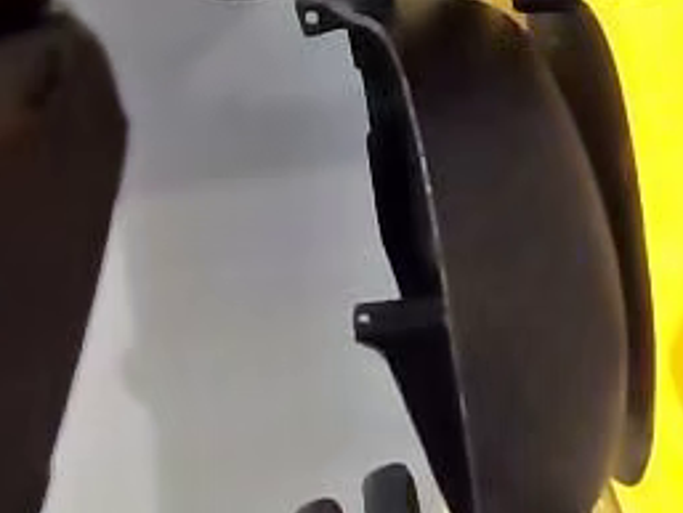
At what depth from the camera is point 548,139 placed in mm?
133

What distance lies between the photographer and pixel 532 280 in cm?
13.4

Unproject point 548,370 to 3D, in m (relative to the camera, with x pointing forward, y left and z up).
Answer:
(0.139, -0.035, -0.019)

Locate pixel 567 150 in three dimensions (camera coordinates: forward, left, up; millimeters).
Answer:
(134, -38, 18)

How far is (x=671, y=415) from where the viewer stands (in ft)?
0.532

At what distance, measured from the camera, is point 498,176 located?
13.2 cm

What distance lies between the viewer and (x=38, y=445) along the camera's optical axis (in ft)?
0.226

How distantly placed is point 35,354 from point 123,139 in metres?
0.018

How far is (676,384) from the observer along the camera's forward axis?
0.156m

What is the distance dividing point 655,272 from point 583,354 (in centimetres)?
2.5

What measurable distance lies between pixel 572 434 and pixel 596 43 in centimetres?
6.9

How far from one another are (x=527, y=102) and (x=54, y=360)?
0.303ft

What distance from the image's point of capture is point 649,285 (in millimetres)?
153

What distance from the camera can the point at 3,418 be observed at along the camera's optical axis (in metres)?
0.063
